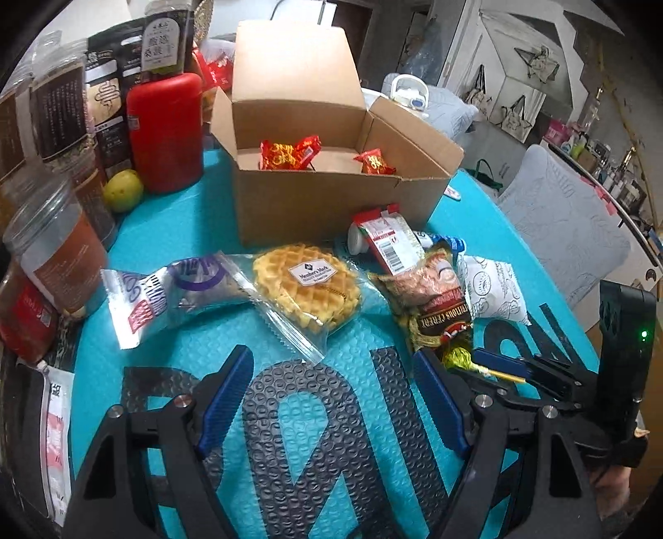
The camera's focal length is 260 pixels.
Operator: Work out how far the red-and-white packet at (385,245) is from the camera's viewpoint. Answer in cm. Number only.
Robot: 23.3
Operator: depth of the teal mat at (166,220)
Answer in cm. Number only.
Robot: 24.5
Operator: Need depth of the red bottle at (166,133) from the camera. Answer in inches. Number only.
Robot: 8.4
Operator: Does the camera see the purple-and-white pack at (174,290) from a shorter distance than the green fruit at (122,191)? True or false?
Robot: true
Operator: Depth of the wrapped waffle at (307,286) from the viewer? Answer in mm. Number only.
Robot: 178
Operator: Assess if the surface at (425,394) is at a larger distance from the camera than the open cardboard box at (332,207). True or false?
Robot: false
